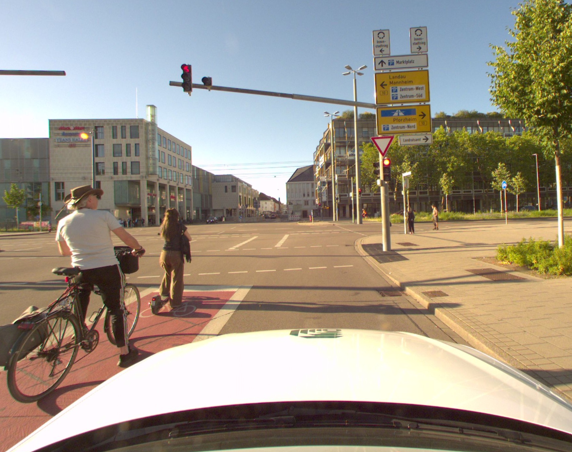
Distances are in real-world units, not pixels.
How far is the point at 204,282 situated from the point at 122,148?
65.7 m

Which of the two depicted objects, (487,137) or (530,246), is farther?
(487,137)

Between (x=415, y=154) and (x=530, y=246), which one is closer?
(x=530, y=246)

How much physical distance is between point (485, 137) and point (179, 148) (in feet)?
227

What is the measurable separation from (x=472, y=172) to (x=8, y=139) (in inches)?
3680

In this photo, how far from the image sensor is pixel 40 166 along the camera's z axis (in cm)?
6400

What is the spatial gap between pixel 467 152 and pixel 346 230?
1785 inches

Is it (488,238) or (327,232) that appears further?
(327,232)

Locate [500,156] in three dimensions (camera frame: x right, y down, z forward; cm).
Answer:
(3985, -1256, 5453)

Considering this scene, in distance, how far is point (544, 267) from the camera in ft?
20.0

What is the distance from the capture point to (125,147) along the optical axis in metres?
63.6

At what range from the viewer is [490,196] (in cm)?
6478

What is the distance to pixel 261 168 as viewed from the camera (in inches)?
1455

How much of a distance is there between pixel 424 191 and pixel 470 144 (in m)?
16.2

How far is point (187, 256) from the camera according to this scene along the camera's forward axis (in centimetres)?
535

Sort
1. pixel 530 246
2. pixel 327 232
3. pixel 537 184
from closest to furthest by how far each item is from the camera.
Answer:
1. pixel 530 246
2. pixel 327 232
3. pixel 537 184

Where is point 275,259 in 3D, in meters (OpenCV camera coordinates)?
(-0.28, 1.03, 10.05)

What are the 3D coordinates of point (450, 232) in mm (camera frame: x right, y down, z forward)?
(9454, 351, 17271)

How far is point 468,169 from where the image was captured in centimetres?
5657

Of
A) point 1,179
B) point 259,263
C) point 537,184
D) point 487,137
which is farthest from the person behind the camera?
point 1,179

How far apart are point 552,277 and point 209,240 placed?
51.7 ft

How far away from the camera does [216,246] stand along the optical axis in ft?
46.8

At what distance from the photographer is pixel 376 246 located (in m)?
12.2
